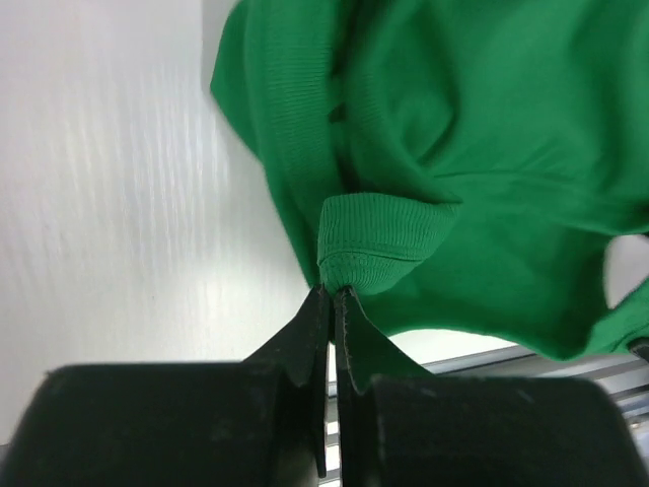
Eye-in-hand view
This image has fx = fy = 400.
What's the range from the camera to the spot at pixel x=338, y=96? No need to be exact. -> It's 17 centimetres away.
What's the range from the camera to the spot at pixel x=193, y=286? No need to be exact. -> It's 20 centimetres away.
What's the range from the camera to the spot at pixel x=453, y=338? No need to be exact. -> It's 27 centimetres away.
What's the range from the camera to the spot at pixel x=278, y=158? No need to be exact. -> It's 17 centimetres away.
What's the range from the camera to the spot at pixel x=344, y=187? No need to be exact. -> It's 18 centimetres away.
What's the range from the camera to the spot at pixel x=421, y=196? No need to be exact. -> It's 17 centimetres away.
